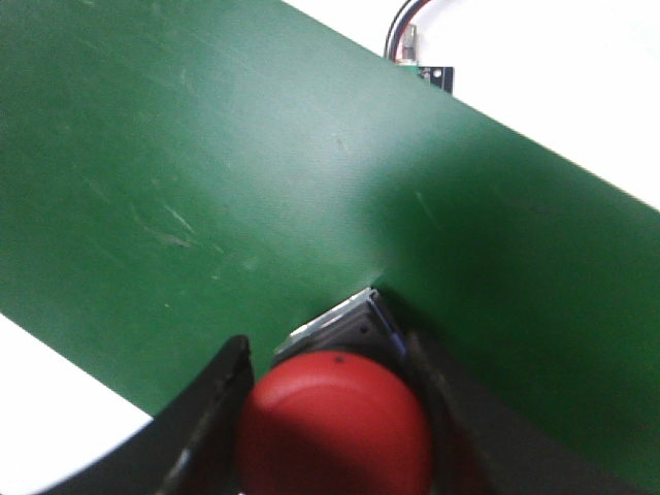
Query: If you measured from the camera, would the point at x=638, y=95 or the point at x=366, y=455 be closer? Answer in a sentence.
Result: Of the point at x=638, y=95 and the point at x=366, y=455, the shallower in depth is the point at x=366, y=455.
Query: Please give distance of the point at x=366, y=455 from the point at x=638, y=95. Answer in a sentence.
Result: Measured point to point, the point at x=366, y=455 and the point at x=638, y=95 are 7.7 inches apart.
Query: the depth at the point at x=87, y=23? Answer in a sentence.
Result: Relative to the camera, the point at x=87, y=23 sits at a depth of 6.9 inches.
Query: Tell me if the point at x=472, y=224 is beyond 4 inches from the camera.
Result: Yep
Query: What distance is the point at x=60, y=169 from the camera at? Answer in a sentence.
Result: From the lens, the point at x=60, y=169 is about 7.2 inches away.
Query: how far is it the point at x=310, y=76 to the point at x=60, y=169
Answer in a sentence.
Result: The estimated distance from the point at x=60, y=169 to the point at x=310, y=76 is 3.8 inches.
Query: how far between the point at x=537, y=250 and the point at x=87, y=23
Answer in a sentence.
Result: The straight-line distance between the point at x=537, y=250 and the point at x=87, y=23 is 6.5 inches.
